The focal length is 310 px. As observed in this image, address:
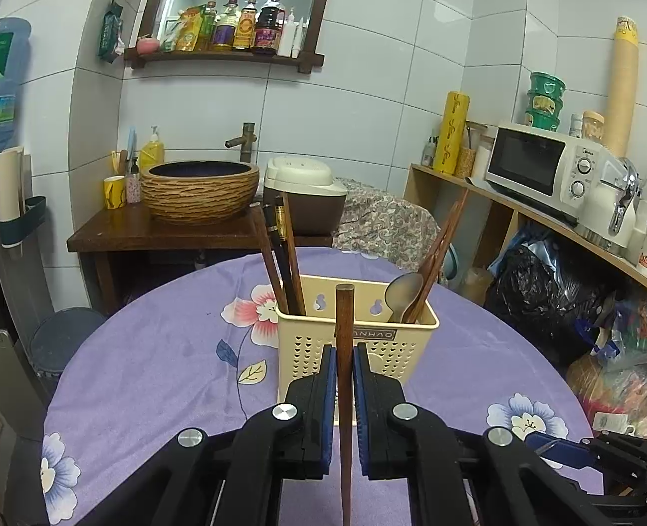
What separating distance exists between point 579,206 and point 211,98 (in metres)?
1.291

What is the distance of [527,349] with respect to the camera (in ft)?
1.530

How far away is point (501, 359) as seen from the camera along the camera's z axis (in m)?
0.436

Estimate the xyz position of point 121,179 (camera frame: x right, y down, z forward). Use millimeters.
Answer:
(-711, -295, 879)

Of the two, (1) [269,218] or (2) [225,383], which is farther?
(2) [225,383]

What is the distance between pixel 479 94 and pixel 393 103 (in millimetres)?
408

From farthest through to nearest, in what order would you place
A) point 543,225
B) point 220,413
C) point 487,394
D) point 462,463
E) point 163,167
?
point 163,167 → point 543,225 → point 487,394 → point 220,413 → point 462,463

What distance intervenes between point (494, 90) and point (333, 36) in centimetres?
70.7

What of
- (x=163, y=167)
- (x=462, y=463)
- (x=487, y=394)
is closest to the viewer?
(x=462, y=463)

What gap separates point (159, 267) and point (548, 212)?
54.34 inches

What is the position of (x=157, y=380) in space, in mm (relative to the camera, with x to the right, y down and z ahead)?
(-211, 143, 323)

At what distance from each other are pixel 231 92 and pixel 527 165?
43.01 inches

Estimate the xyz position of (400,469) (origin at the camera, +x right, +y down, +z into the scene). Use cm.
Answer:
(1.8, 5.1, 6.2)

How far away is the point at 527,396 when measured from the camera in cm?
35.9

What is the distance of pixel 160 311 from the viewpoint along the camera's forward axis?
443 mm

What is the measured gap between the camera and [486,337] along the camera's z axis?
490 mm

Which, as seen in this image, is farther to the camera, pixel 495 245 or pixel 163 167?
pixel 495 245

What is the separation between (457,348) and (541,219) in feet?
1.734

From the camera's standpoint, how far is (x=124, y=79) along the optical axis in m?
0.840

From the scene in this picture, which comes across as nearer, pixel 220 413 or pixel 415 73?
pixel 220 413

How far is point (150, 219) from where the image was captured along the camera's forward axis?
2.705ft

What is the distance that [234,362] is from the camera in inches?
14.86

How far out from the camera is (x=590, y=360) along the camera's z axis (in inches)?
20.49
